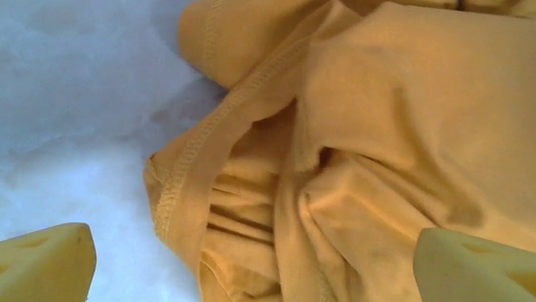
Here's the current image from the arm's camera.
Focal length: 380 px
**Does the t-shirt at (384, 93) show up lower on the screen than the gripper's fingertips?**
No

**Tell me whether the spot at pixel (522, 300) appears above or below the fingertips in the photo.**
Below

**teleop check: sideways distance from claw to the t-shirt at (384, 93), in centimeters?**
Right by 5.7 cm

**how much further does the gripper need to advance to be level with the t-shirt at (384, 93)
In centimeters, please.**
8.4 cm

